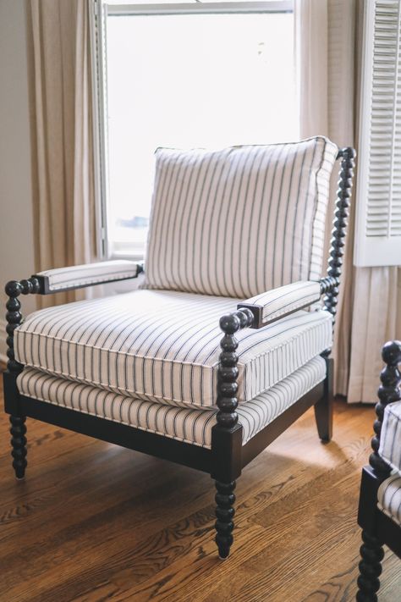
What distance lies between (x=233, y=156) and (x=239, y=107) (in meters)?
0.66

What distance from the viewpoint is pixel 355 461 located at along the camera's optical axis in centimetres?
193

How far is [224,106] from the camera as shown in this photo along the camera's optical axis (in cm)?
259

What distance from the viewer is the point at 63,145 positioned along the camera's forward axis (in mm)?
2588

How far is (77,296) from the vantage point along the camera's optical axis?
264 cm

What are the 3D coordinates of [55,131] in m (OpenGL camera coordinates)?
(-0.64, 0.74, -2.57)

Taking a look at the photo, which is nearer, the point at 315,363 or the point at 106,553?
the point at 106,553

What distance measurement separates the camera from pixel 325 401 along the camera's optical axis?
2016mm

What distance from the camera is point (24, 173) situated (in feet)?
9.36

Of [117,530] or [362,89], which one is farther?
[362,89]

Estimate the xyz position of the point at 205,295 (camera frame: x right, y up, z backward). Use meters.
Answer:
(0.02, 0.02, -2.00)

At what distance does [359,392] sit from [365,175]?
2.90 feet

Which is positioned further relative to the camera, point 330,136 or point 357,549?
point 330,136

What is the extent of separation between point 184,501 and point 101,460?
381 millimetres

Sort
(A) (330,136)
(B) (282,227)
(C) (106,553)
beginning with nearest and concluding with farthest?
(C) (106,553), (B) (282,227), (A) (330,136)

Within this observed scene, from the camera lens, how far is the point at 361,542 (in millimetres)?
1481

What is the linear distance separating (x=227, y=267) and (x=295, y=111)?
0.82 metres

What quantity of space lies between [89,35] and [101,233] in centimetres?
81

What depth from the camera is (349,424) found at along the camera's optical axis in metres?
2.25

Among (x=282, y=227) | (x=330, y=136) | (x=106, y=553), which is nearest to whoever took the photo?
(x=106, y=553)

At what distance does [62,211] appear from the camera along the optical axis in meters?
2.62

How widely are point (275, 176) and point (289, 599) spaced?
48.2 inches

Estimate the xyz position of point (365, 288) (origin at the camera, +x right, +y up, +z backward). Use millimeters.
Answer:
(668, 51, -2371)
